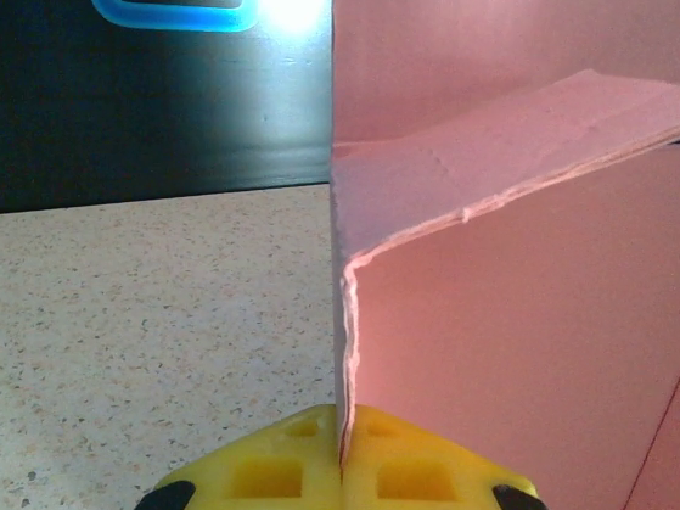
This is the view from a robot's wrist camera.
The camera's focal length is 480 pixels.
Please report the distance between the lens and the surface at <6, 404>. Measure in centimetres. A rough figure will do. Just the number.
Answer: 22
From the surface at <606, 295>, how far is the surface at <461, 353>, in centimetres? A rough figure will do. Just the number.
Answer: 4
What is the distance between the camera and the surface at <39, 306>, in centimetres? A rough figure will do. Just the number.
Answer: 28
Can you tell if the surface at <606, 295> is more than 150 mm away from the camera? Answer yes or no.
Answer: No
